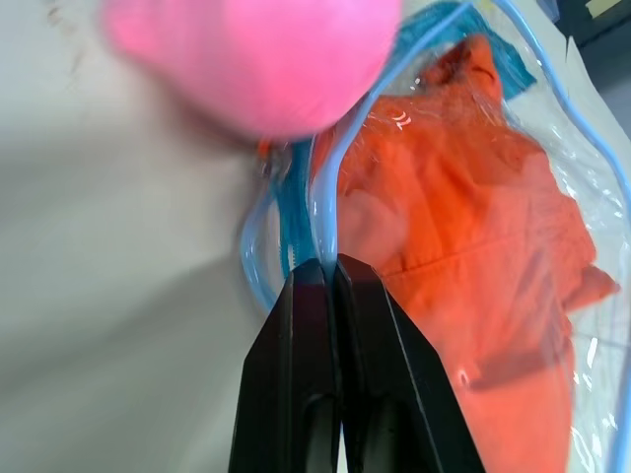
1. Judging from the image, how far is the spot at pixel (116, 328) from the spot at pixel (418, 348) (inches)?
3.0 inches
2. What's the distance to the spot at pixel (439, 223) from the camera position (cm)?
13.8 centimetres
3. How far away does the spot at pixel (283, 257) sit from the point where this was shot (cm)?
11.4 centimetres
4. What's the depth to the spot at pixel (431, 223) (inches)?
5.4 inches
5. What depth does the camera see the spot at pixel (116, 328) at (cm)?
9.9 centimetres
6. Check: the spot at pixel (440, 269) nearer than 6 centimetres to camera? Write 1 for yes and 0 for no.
0
